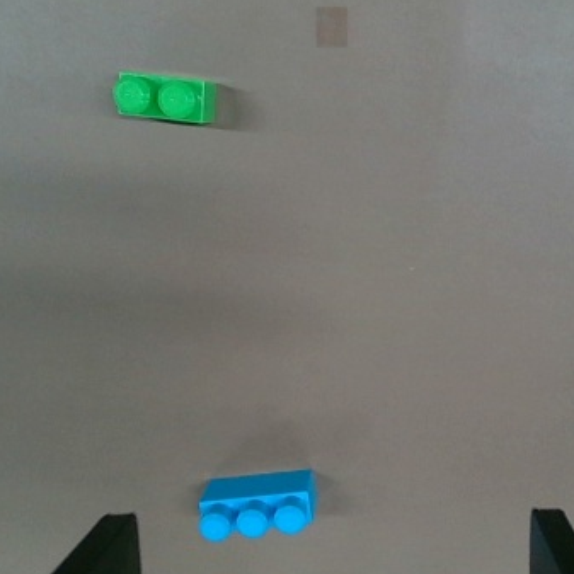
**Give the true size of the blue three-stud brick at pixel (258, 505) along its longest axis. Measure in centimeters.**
10.2 centimeters

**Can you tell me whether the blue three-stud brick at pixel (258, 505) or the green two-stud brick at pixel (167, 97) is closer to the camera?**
the green two-stud brick

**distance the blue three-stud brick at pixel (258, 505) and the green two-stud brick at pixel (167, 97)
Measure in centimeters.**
33.6 centimeters

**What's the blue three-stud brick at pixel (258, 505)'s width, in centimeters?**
5.6 centimeters

